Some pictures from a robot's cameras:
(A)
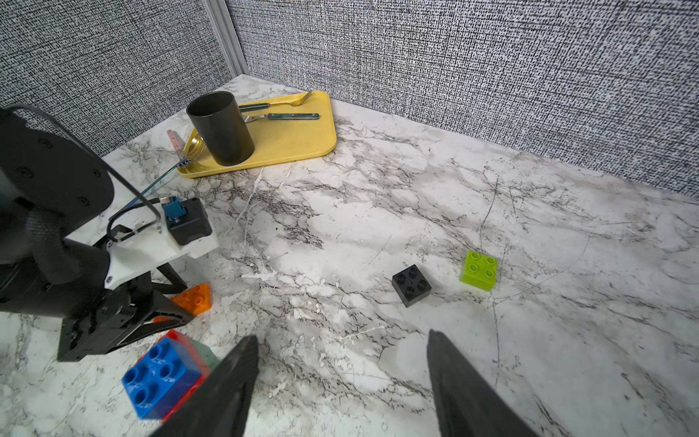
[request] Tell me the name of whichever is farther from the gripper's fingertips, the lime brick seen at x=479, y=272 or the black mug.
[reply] The black mug.
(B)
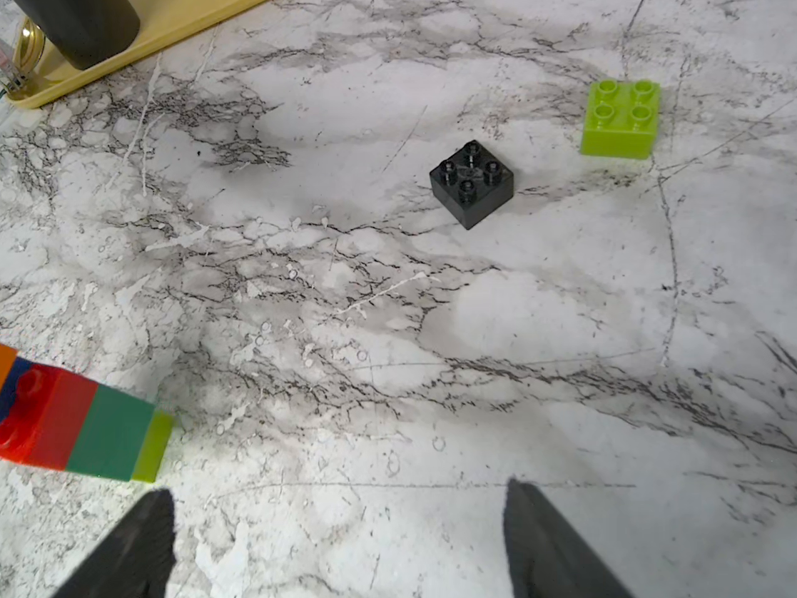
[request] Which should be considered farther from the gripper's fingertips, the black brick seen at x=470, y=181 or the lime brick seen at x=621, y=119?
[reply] The lime brick.
